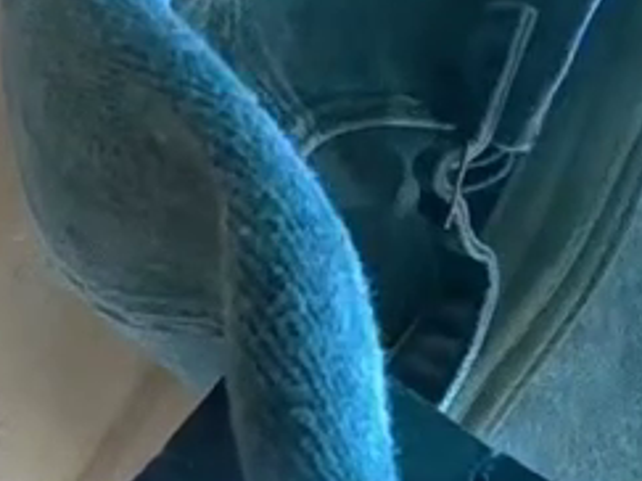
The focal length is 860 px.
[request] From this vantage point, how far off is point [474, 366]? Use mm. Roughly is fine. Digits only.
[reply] 190
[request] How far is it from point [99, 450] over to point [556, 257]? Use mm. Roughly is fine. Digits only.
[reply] 109
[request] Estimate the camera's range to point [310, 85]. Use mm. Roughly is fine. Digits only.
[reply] 184
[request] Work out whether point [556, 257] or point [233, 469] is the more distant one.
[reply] point [556, 257]
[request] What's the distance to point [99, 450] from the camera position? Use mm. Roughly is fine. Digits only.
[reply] 159
